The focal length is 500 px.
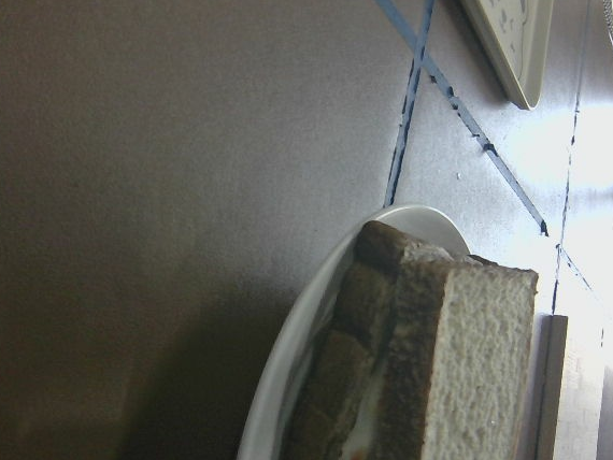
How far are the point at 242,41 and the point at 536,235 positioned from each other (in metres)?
0.388

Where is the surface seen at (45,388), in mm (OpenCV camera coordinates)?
(-62, 38, 117)

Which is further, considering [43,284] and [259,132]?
[259,132]

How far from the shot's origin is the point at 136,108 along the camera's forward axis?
5.13 inches

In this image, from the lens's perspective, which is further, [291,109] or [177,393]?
[291,109]

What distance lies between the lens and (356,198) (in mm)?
218

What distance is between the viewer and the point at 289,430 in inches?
6.18

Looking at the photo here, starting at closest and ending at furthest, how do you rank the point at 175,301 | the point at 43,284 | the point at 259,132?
the point at 43,284, the point at 175,301, the point at 259,132

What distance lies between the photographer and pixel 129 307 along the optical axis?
0.132 m

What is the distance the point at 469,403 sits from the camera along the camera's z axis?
0.168 metres

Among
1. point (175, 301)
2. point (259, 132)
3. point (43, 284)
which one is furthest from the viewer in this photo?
point (259, 132)

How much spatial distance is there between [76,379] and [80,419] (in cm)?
1.0

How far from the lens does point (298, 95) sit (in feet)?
0.596

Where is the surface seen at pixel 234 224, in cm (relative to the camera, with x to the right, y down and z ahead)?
(-2.3, -0.2, 16.1)

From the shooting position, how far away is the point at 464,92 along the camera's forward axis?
0.308 m

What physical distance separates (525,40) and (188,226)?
36.1 cm

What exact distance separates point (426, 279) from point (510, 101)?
28.2 centimetres

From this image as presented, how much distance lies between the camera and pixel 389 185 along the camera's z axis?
240 millimetres

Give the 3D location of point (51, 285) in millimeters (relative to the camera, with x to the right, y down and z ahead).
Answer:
(-60, 13, 116)

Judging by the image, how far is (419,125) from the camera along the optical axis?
26.2 cm

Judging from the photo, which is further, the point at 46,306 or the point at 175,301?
the point at 175,301

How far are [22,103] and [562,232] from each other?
1.837 feet

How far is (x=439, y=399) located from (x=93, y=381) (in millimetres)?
98
